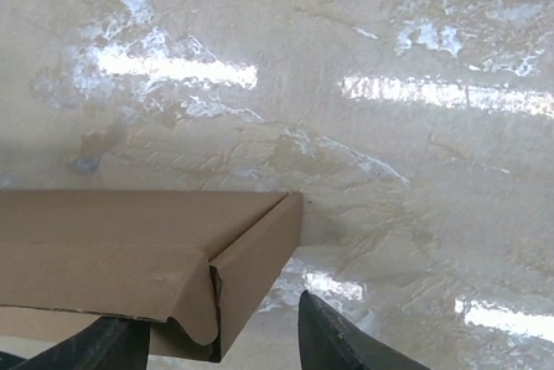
How far does the hand need to go straight ahead to be even with the plain brown corrugated-cardboard paper box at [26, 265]? -> about 0.7 cm
left or right of the jaws: the plain brown corrugated-cardboard paper box -> left
